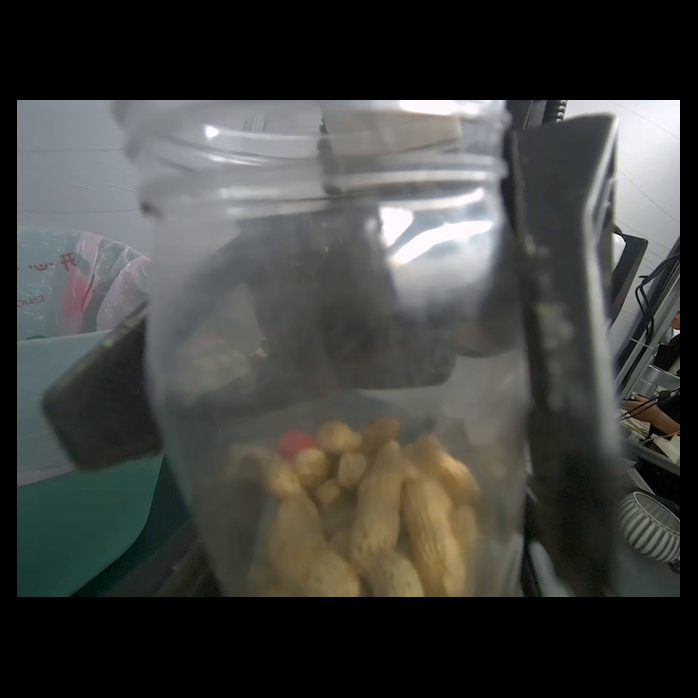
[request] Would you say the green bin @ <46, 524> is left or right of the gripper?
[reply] left
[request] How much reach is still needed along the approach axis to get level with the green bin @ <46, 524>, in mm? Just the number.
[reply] 66
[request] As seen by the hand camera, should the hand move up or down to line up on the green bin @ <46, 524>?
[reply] down
